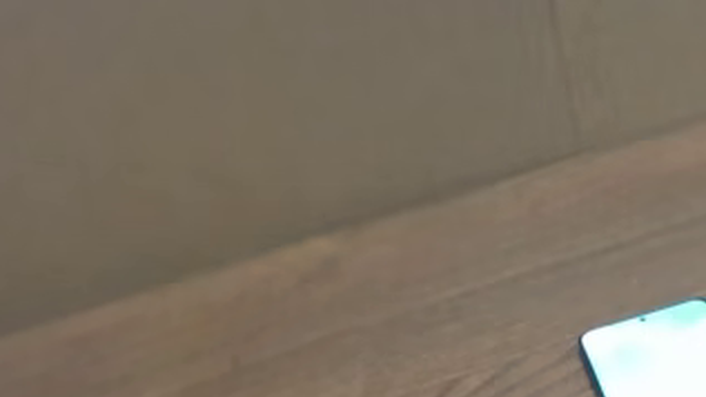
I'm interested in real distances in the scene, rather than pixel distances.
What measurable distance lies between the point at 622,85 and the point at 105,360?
1.519 ft

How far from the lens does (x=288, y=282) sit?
0.584m

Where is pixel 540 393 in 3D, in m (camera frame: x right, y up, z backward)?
(0.096, -0.101, -0.361)

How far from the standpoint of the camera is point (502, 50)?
59.2cm

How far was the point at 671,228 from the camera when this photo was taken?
0.459m

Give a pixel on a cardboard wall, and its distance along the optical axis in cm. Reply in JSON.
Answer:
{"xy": [228, 79], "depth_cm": 62.0}

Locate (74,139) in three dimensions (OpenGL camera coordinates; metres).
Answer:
(-0.222, 0.046, -0.652)

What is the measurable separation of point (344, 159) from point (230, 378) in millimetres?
226

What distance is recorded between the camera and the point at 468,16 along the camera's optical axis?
0.584 metres

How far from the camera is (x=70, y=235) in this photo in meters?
0.690

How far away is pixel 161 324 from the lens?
1.949 ft

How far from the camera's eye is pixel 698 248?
426 millimetres

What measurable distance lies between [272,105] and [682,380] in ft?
1.341

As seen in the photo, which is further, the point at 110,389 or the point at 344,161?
the point at 344,161

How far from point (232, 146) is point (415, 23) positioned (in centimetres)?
18.4

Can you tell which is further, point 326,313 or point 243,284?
point 243,284

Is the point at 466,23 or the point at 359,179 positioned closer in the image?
the point at 466,23

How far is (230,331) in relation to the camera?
0.543m
